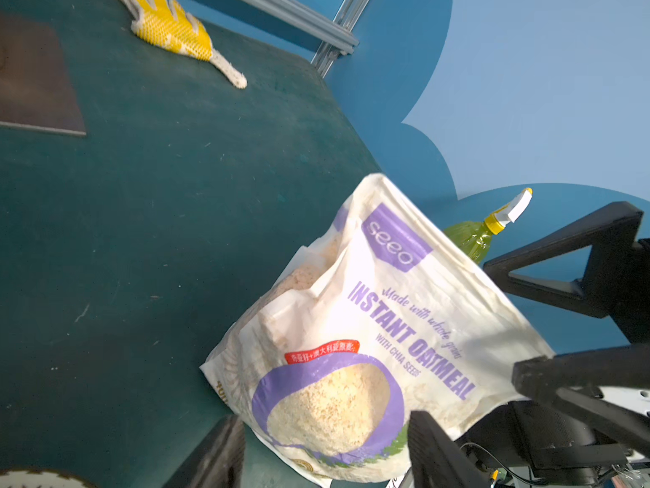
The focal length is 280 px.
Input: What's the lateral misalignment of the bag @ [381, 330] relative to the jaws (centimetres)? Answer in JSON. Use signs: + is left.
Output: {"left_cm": -2.7}
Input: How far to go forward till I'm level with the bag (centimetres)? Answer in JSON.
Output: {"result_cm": 5.0}
